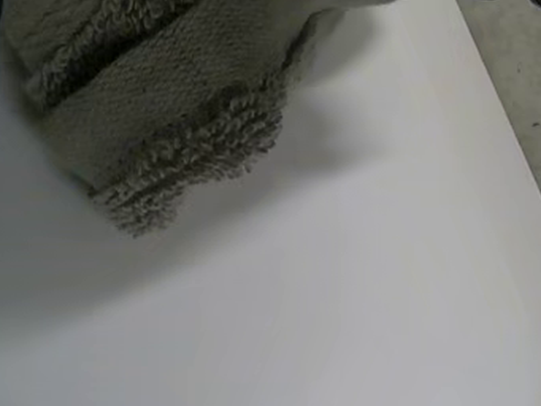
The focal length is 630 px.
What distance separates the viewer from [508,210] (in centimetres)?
41.5

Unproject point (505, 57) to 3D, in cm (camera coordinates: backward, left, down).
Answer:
(-50.0, -19.2, -11.9)

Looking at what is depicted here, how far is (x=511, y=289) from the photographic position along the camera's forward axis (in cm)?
36.3

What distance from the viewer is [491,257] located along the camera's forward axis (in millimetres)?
355

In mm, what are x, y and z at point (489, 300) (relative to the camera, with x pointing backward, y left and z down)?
(-329, -116, 52)

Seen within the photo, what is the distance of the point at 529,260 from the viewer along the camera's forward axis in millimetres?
411

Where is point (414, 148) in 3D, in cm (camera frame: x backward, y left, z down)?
(-32.5, -7.6, -2.9)

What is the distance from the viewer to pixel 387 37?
14.02 inches

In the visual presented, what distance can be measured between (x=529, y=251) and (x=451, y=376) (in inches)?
7.57

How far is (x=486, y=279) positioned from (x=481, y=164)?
98mm

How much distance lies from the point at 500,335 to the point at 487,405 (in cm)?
5.5

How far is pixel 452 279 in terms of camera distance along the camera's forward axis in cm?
29.9

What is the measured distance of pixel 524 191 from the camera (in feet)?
1.533

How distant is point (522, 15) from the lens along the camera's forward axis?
1.596ft

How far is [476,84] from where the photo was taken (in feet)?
1.524
